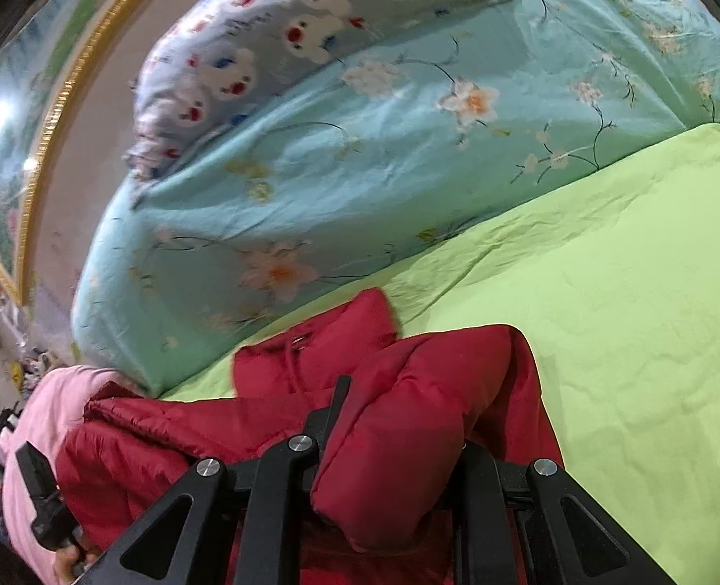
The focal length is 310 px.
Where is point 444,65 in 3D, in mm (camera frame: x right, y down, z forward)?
(95, -269, 275)

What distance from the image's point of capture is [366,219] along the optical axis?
0.35 meters

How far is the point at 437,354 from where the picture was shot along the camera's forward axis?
0.10 meters

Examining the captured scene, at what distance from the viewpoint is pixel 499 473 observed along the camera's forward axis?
0.07 metres

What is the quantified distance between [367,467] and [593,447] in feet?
0.69

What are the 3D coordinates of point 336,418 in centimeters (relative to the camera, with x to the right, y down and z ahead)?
(-0.7, 3.8, 8.6)

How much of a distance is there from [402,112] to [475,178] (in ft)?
0.37

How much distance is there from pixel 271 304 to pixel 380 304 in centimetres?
18.6

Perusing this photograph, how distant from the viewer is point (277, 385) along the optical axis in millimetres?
368

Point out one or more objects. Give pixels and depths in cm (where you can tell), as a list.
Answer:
- rolled pink blanket (45, 411)
- turquoise floral duvet (367, 174): 32.4 cm
- lime green bed sheet (630, 288): 20.2 cm
- cartoon-print pillow (288, 30)
- red padded jacket (288, 367): 36.6 cm

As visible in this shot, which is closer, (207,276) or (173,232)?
(173,232)

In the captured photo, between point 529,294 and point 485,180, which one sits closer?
point 529,294

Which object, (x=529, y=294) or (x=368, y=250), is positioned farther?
(x=368, y=250)

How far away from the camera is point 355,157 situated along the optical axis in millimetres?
318

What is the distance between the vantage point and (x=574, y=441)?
0.558 feet

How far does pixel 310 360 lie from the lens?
1.134 feet

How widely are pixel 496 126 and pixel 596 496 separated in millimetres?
370

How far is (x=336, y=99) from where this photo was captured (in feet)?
0.98
